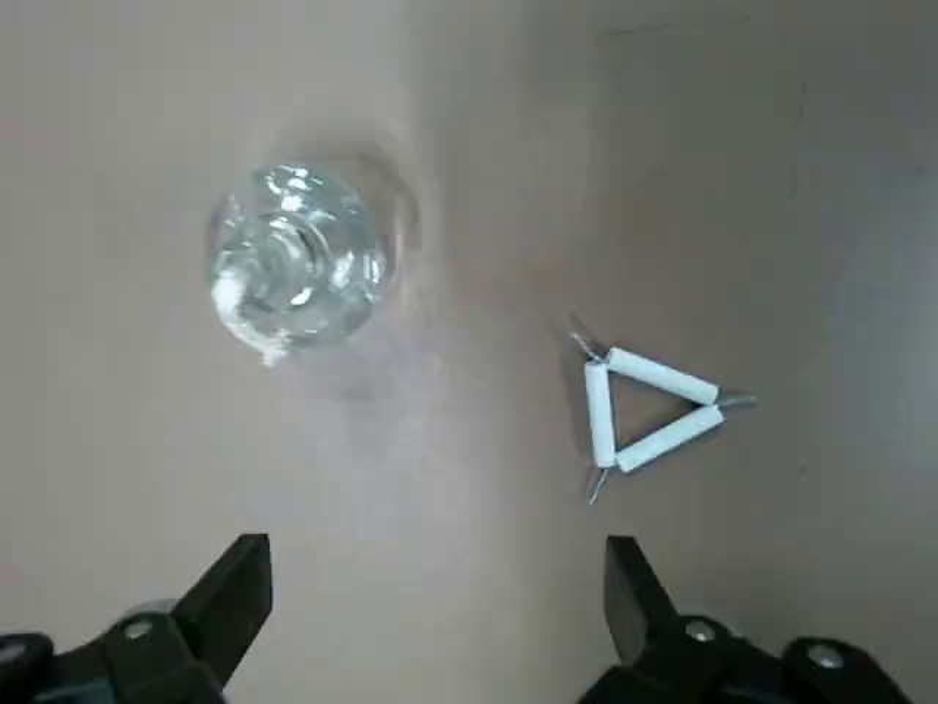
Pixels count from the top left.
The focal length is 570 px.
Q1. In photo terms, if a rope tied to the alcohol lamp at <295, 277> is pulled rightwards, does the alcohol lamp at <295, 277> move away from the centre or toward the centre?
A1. toward the centre

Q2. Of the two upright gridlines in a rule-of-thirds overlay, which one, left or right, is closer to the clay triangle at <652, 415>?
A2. right

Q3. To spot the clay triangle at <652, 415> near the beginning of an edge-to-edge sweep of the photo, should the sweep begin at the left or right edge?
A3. right

